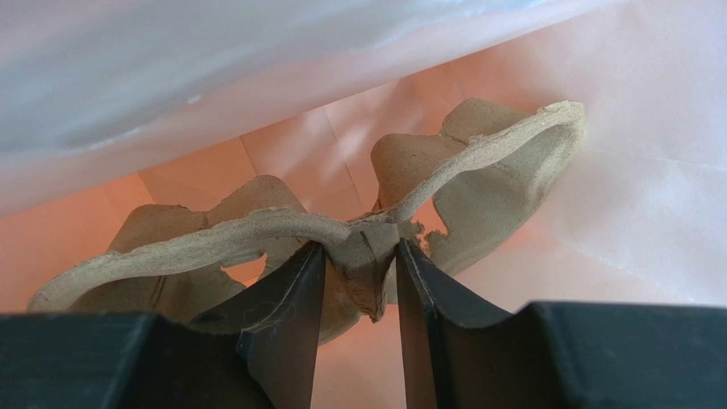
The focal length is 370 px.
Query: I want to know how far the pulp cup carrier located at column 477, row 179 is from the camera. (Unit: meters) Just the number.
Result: 0.158
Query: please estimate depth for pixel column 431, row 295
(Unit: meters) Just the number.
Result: 0.086
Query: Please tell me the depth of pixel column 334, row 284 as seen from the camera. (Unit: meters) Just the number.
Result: 0.141
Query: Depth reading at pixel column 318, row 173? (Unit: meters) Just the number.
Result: 0.289
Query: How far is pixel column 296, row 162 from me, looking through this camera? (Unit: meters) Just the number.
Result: 0.282
